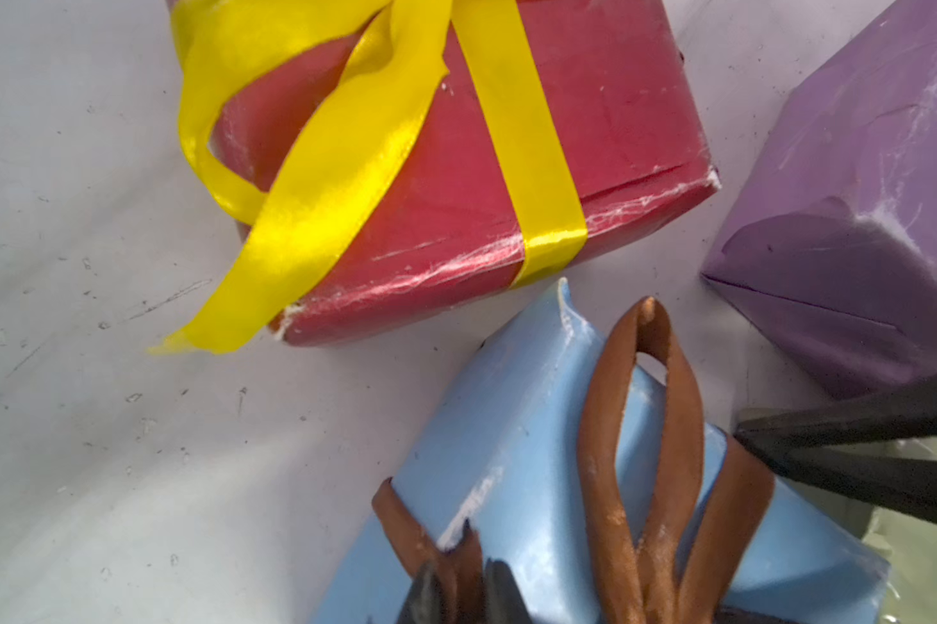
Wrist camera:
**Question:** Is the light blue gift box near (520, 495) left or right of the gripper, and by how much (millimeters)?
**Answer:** 11 mm right

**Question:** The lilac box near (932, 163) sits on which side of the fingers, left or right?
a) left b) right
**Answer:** b) right

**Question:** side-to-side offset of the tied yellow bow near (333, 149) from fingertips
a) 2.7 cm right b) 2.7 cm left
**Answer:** b) 2.7 cm left

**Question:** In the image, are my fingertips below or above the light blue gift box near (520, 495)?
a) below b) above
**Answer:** a) below

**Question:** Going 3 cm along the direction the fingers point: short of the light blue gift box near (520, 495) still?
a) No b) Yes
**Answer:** a) No

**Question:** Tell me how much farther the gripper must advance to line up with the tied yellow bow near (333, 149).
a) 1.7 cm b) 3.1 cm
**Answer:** b) 3.1 cm

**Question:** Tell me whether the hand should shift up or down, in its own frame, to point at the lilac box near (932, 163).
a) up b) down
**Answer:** a) up

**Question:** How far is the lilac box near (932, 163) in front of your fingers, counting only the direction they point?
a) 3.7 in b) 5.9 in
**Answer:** a) 3.7 in

